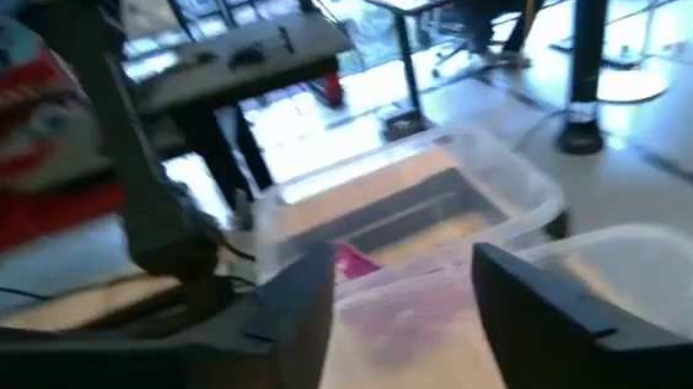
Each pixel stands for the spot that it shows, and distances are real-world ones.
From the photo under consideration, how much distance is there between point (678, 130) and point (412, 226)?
7.123 feet

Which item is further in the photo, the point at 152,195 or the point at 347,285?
the point at 152,195

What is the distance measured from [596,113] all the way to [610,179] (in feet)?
1.191

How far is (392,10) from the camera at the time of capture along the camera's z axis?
2128mm

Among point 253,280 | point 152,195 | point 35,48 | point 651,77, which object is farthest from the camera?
point 651,77

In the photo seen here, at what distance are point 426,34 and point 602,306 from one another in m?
3.627

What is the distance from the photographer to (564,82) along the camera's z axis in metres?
2.609

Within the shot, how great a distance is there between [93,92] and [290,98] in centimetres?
315.3

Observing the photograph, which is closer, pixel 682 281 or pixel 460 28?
pixel 682 281

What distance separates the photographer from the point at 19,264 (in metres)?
2.029

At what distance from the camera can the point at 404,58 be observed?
2462 millimetres

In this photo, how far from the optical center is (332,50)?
882mm

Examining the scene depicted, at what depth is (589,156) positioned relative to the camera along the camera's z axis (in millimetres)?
1963

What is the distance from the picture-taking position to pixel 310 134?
113.92 inches

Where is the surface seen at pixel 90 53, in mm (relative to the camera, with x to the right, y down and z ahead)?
(-265, -147, 427)

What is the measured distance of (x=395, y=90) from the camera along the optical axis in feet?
10.176

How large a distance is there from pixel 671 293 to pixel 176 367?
0.343m

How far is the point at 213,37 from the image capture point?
47.01 inches

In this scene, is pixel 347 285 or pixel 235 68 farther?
pixel 235 68

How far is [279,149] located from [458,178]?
237.6cm

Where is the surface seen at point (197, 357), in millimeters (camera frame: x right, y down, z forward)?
(-13, 15, 37)

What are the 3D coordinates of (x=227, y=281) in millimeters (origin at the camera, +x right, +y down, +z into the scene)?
(-149, 110, 515)

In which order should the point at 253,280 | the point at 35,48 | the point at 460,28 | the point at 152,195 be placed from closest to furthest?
the point at 152,195 < the point at 253,280 < the point at 35,48 < the point at 460,28
